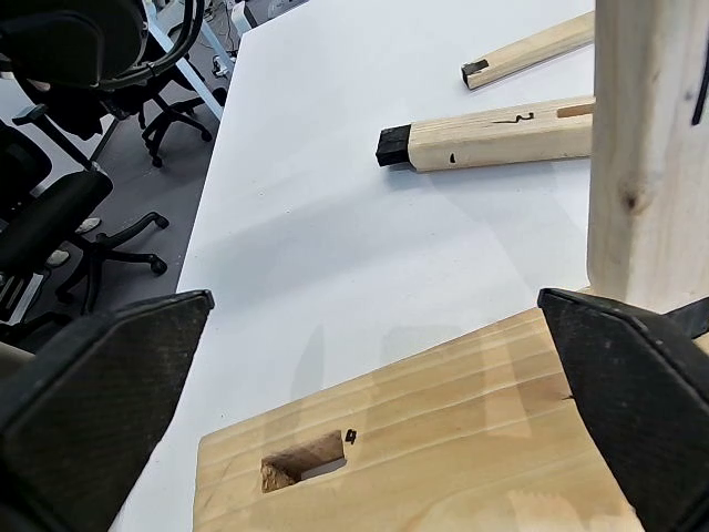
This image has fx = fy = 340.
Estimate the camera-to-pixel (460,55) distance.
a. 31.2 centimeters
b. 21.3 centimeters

a. 31.2 centimeters

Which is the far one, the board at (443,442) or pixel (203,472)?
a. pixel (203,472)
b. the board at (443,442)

a. pixel (203,472)

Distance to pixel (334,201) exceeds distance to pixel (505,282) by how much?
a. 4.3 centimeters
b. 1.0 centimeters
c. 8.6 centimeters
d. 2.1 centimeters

c. 8.6 centimeters

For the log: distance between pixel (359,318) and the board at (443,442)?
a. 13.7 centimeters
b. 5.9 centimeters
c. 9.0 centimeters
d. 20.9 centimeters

c. 9.0 centimeters

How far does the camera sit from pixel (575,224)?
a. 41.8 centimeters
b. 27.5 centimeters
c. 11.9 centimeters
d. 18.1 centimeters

d. 18.1 centimeters

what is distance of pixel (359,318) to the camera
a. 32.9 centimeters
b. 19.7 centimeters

b. 19.7 centimeters

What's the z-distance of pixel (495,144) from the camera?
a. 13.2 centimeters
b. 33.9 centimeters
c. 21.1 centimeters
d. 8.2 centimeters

c. 21.1 centimeters

